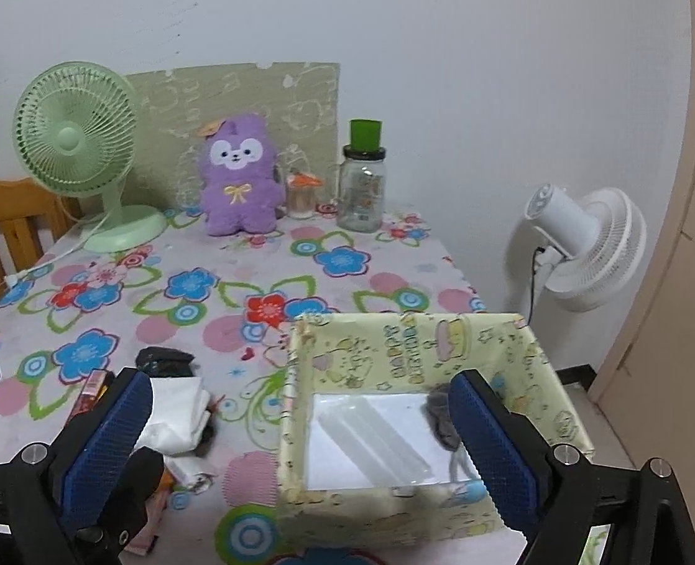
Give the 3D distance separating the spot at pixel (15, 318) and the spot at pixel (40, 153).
I'd say 0.246 m.
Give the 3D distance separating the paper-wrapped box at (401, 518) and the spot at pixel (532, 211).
I'd say 0.698 m.
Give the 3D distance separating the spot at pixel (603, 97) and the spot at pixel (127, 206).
I'd say 1.125 m.
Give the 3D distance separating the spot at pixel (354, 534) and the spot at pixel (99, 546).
I'd say 0.166 m.
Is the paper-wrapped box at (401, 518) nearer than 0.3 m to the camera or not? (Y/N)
Y.
